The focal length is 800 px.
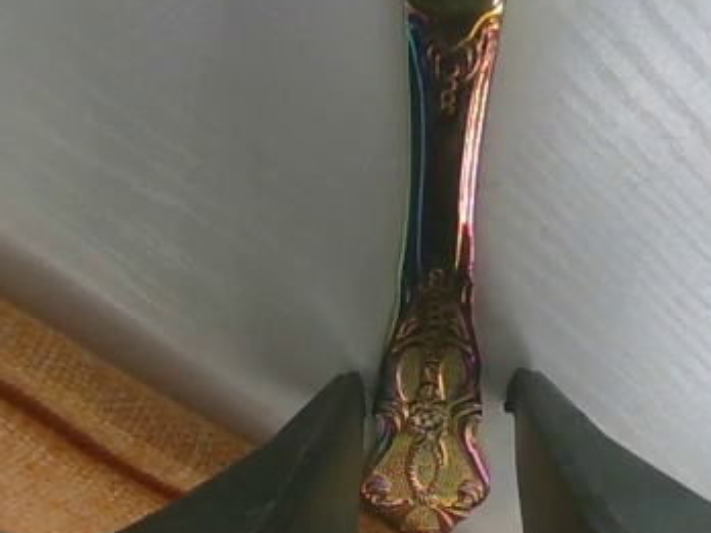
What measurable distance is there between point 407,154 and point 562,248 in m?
0.031

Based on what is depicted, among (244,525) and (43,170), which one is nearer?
(244,525)

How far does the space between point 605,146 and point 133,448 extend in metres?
0.093

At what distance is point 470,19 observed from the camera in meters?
0.111

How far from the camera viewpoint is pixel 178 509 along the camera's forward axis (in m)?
0.086

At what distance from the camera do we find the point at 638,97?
11.6 cm

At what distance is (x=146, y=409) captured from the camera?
0.461ft

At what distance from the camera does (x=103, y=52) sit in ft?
0.390

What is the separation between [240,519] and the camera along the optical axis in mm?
82

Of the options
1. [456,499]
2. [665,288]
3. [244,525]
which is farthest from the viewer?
[456,499]

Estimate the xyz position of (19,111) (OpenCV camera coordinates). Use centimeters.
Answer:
(-4.9, -2.3, 12.5)

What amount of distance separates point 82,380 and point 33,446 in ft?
0.045

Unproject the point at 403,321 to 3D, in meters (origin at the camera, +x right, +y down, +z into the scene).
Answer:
(0.009, 0.010, 0.137)

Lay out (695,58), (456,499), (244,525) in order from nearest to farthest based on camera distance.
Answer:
(244,525)
(695,58)
(456,499)

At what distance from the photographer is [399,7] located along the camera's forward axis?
0.112m

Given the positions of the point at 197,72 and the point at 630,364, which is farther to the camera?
the point at 630,364

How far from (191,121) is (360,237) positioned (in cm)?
3.2

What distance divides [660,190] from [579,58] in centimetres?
2.6

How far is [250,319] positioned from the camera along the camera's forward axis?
142 millimetres

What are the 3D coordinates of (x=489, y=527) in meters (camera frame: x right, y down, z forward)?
(0.029, 0.056, 0.166)

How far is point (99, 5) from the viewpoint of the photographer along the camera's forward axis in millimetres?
116

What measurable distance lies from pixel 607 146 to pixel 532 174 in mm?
12
